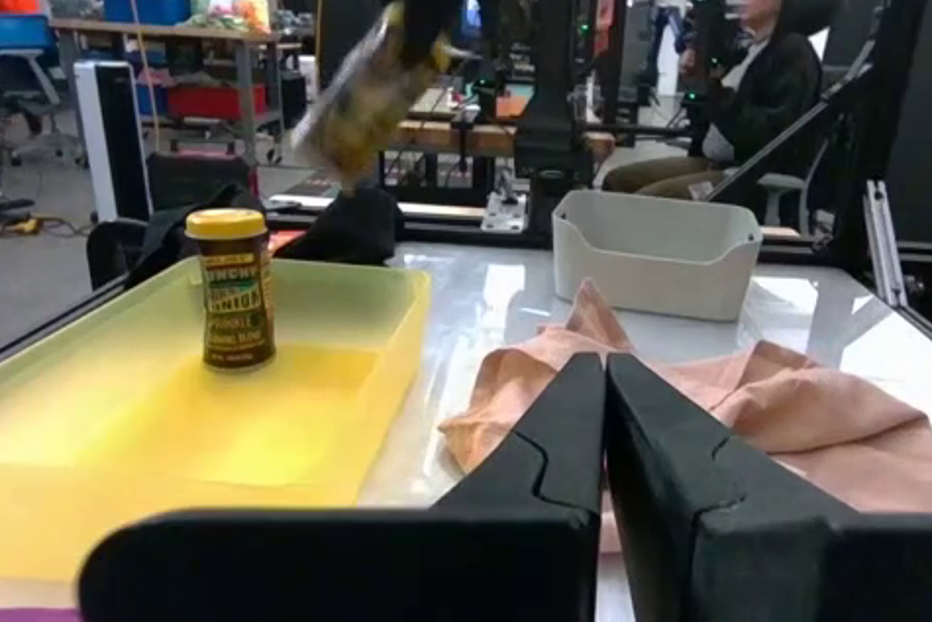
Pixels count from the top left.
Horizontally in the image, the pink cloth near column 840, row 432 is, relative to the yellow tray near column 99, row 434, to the right.
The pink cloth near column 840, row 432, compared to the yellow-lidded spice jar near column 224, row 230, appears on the right side in the image.
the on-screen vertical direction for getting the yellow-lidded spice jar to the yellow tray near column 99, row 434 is down
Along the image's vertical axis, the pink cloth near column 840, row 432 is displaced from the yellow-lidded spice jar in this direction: down.
